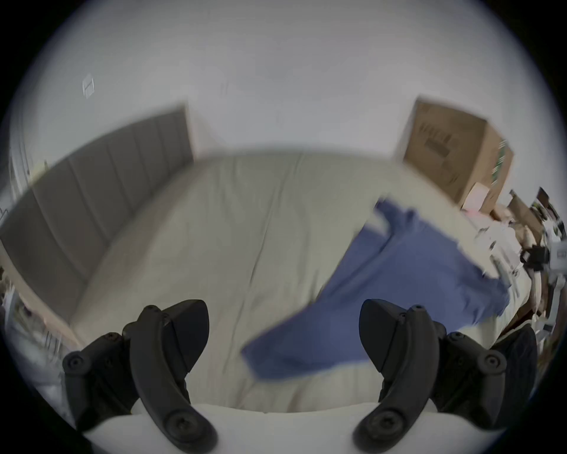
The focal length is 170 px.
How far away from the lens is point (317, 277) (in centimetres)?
33.0

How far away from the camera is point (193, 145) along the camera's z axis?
0.939 meters

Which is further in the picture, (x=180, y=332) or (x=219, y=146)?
(x=219, y=146)

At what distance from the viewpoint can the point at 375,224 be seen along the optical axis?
44.1 cm

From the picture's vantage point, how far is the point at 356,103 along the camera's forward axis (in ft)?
2.571

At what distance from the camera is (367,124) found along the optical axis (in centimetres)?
87.0

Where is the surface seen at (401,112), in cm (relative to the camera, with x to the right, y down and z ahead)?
(78.8, -77.7, 76.7)

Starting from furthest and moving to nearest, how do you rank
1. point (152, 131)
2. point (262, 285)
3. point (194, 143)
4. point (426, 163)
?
point (194, 143)
point (426, 163)
point (152, 131)
point (262, 285)

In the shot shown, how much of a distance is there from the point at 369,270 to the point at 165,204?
2.276ft

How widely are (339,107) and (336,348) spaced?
113.1 cm

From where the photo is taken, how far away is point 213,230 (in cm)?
43.0

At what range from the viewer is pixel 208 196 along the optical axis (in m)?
0.553

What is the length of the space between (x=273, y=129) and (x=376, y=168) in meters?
0.649

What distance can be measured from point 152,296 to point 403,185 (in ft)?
3.228

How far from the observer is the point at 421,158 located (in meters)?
0.793

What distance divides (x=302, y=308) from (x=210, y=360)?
0.191 meters

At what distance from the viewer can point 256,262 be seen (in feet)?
1.173

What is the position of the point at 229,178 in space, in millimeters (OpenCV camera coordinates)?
(-225, -204, 648)

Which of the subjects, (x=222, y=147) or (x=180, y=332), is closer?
(x=180, y=332)

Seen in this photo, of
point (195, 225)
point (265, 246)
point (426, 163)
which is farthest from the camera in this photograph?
point (426, 163)

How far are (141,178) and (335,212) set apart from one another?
0.778 metres

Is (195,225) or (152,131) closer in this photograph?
(195,225)

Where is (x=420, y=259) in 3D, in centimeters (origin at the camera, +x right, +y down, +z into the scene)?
(35.6, 8.2, 34.1)
